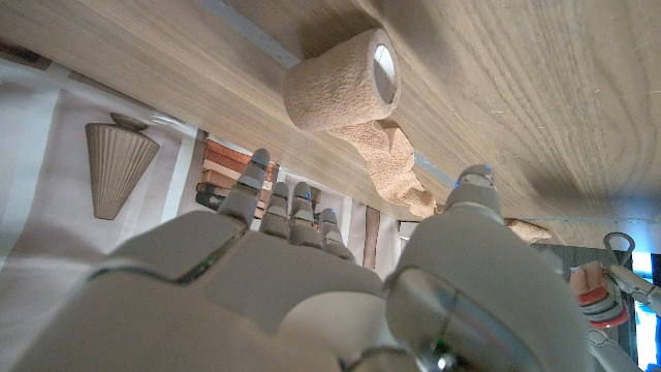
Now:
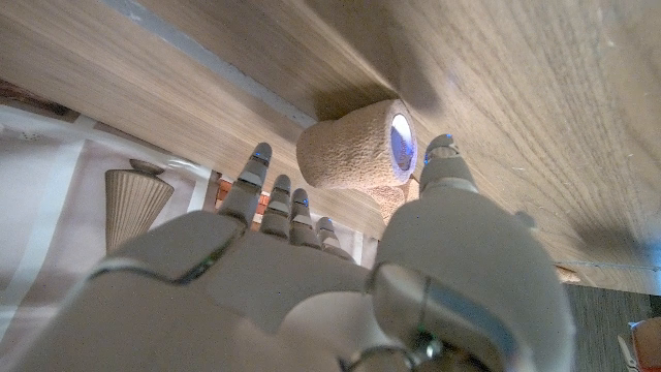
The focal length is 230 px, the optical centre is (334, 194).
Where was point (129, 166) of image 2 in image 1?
[110, 120]
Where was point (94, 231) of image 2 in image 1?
[79, 186]
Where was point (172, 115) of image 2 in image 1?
[153, 59]
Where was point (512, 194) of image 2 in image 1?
[492, 143]
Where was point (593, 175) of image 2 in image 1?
[564, 116]
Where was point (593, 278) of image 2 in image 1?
[563, 235]
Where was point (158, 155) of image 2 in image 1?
[140, 110]
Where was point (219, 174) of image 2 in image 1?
[206, 133]
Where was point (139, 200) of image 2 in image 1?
[124, 157]
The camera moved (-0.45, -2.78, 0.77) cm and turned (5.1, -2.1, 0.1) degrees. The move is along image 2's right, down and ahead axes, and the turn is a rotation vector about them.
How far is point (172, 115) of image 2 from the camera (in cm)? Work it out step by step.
Match in image 1: (153, 59)
Lens distortion: small, but non-square pixels can throw off triangulation
Estimated depth ≈ 24.7 cm
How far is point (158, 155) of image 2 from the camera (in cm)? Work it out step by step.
Match in image 1: (140, 110)
Lens distortion: small, but non-square pixels can throw off triangulation
Estimated depth ≈ 34.8 cm
